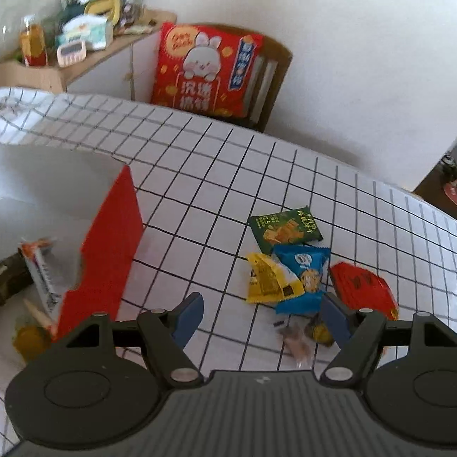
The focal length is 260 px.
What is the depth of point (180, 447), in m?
0.035
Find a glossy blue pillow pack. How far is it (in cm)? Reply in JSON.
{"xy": [302, 278], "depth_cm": 26.4}
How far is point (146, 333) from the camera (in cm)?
7.7
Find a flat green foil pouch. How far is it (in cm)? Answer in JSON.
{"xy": [285, 229], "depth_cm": 32.0}
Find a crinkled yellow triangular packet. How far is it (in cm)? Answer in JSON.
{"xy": [269, 281], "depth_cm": 26.0}
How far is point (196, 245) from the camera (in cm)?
29.4
